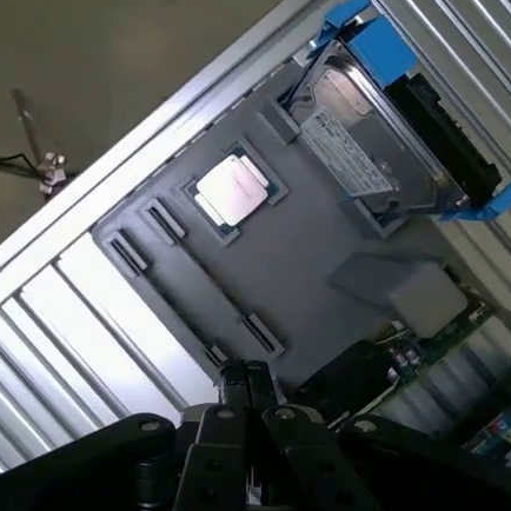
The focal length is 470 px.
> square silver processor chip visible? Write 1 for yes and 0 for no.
1
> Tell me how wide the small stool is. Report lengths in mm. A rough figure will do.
not in the image
